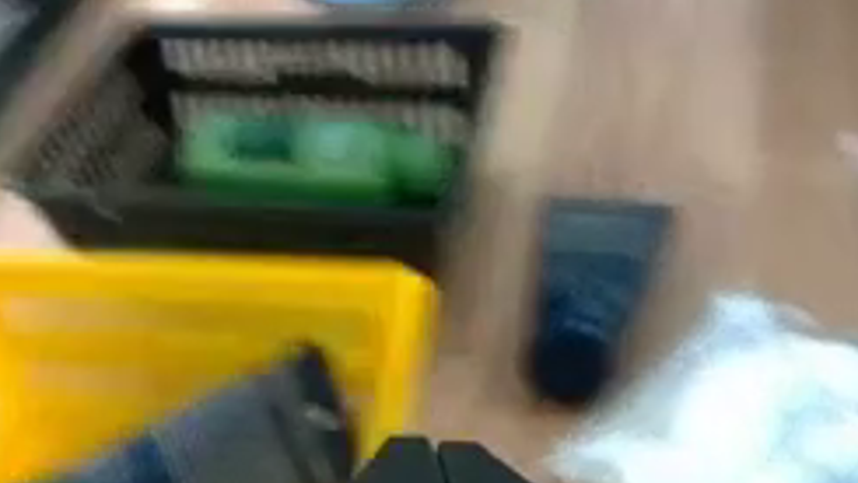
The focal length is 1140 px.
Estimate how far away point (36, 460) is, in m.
0.353
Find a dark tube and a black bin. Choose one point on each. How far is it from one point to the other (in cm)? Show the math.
Dark tube: at (253, 449), depth ≈ 31.6 cm
Black bin: at (400, 71), depth ≈ 42.5 cm
Offset across the image ≈ 13.7 cm
Depth offset = 42.5 - 31.6 = 10.9 cm
Total distance = √(offset across the image² + depth offset²) = √(13.7² + 10.9²) = 17.5 cm
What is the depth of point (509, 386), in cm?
35.1
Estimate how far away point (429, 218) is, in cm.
34.0
